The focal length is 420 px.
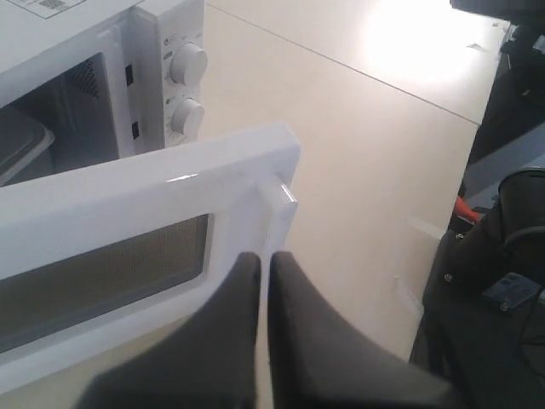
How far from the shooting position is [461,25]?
1009 millimetres

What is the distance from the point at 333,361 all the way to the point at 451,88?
0.873 meters

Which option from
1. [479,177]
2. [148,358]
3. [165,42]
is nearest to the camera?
[148,358]

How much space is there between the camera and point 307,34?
89.1 centimetres

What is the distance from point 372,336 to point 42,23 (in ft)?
1.517

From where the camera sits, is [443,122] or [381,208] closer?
[381,208]

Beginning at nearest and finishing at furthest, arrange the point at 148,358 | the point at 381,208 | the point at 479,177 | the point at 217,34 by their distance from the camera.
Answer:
the point at 148,358
the point at 381,208
the point at 217,34
the point at 479,177

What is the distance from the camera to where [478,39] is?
0.975m

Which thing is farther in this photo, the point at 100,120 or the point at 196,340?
the point at 100,120

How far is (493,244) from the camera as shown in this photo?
0.468m

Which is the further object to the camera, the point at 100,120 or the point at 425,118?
the point at 425,118

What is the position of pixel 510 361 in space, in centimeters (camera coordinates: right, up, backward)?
(27.9, -20.5, -49.2)

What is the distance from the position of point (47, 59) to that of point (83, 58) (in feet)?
0.126

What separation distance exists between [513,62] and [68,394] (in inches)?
42.46

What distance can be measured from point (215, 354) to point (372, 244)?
531 mm

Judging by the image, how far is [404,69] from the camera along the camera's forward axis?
0.855 m

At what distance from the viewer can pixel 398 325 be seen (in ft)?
1.657

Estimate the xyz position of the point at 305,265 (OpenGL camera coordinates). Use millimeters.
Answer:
(44, -102, -537)

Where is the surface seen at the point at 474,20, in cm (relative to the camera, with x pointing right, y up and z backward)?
(49.6, 40.1, -103.1)

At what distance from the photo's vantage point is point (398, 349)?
0.487 m

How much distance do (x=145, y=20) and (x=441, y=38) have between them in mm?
770

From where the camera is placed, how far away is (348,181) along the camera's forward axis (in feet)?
2.101

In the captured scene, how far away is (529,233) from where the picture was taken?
41.6cm
